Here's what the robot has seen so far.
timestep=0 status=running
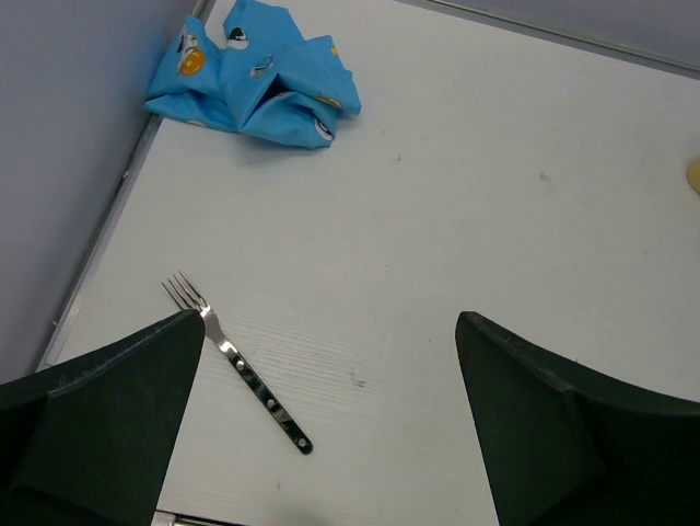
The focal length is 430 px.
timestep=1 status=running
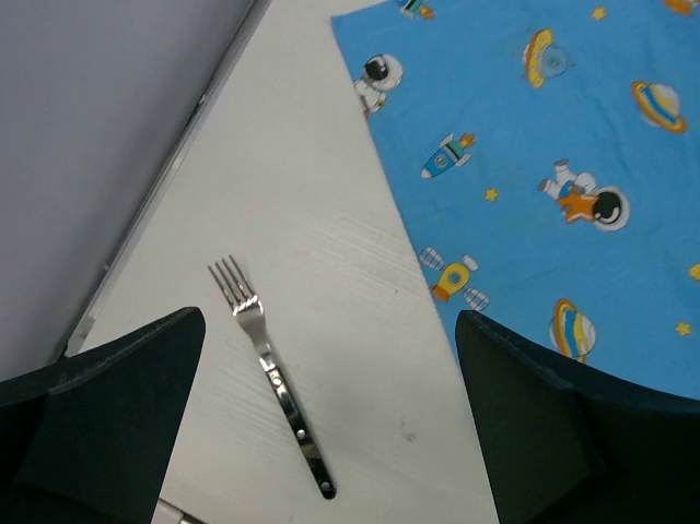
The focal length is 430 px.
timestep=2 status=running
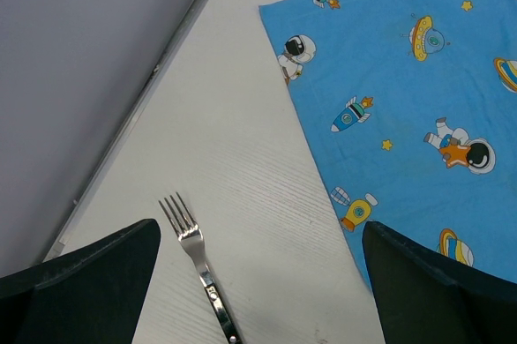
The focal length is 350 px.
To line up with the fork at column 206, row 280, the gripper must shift left.
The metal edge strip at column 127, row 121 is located 32.4 cm from the end effector's fingertips.
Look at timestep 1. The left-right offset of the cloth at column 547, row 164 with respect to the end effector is 17.8 cm to the right.
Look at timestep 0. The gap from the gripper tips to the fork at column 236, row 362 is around 28.5 cm.
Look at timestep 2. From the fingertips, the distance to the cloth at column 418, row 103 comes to 30.1 cm.
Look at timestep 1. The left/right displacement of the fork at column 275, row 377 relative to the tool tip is 5.3 cm to the left.
